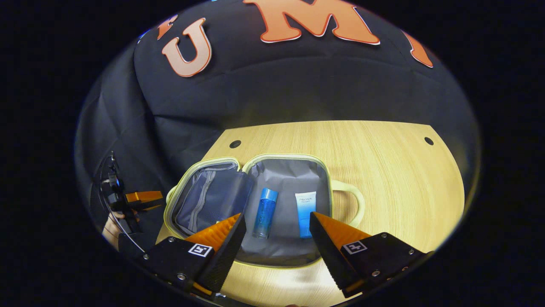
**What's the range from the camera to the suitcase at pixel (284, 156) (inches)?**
Estimated at 13.7 in.

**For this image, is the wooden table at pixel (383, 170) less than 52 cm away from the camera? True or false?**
True

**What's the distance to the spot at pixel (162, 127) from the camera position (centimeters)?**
That's 59.5 cm.

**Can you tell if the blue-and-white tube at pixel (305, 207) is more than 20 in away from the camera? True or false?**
False

